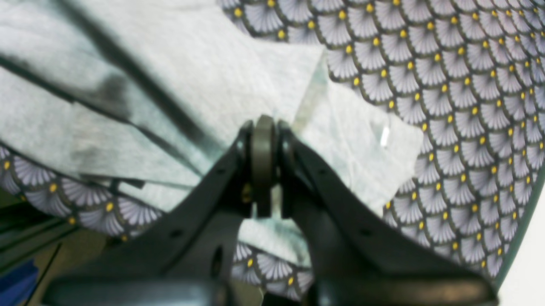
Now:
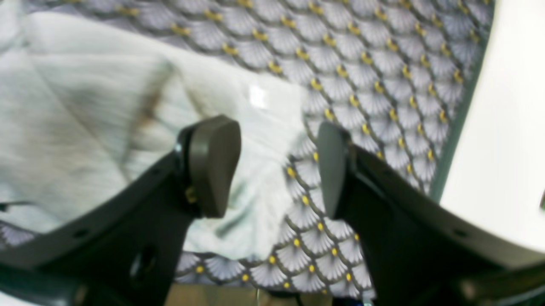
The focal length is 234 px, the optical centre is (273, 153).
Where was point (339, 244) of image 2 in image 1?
hidden
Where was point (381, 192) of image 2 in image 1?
on the gripper
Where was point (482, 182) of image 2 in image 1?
out of view
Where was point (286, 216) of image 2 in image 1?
hidden
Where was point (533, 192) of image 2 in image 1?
out of view
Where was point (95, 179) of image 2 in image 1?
hidden
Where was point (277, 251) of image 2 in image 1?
hidden
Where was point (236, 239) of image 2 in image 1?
hidden
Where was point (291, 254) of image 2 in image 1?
hidden
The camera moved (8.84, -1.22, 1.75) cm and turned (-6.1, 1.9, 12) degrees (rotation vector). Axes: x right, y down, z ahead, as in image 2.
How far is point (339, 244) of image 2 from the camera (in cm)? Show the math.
Match in image 1: hidden, so can't triangulate
Depth ~ 21.5 cm
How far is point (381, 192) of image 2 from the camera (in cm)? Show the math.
Match in image 1: it moves with the camera, so can't triangulate
Depth ~ 7.0 cm
